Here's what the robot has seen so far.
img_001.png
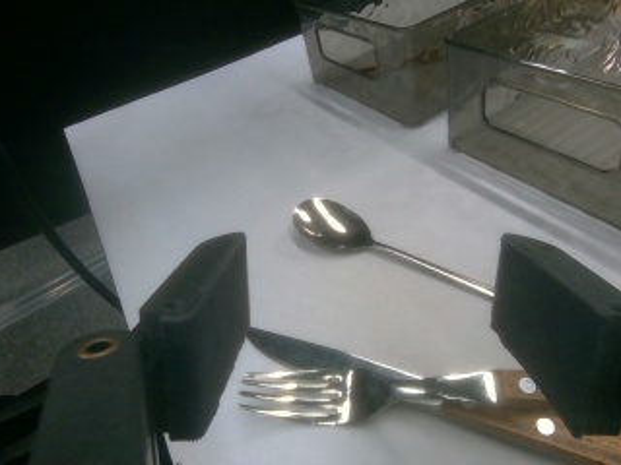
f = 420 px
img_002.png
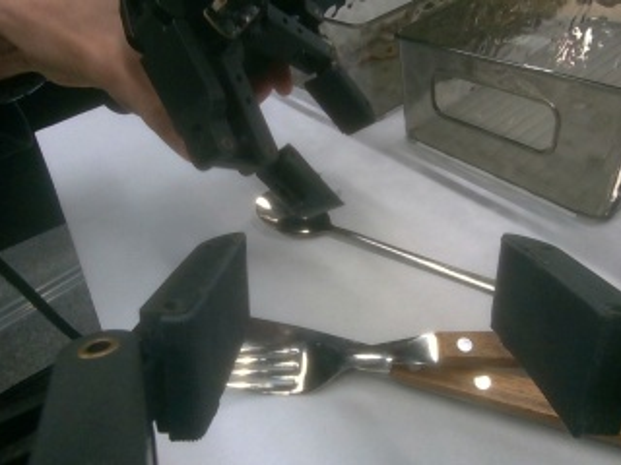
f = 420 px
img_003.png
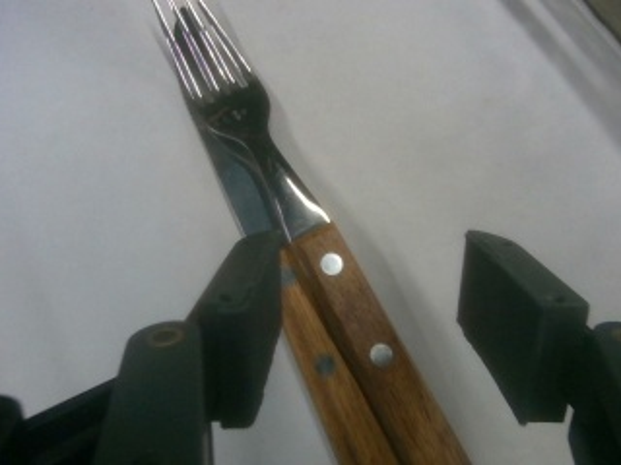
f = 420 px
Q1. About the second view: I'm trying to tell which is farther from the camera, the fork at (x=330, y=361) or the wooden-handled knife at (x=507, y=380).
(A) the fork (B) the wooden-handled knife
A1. A

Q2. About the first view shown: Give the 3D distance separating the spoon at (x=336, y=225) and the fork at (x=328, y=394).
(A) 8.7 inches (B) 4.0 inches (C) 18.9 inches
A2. B

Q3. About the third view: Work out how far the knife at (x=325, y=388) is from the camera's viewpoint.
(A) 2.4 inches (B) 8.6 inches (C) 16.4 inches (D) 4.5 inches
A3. D

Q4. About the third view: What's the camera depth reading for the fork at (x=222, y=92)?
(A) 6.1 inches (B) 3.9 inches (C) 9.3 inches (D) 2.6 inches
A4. A

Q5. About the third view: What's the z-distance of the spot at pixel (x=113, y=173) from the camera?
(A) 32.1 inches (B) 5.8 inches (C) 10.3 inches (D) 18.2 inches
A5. B

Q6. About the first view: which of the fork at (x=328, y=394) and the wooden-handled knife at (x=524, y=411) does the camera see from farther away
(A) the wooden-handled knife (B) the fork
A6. B

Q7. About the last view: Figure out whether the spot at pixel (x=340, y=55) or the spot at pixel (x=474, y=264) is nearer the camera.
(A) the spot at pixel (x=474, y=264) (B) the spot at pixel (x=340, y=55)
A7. A

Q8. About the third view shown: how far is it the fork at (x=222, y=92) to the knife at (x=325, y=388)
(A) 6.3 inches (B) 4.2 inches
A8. B

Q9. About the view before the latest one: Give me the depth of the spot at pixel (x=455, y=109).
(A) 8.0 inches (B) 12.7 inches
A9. B

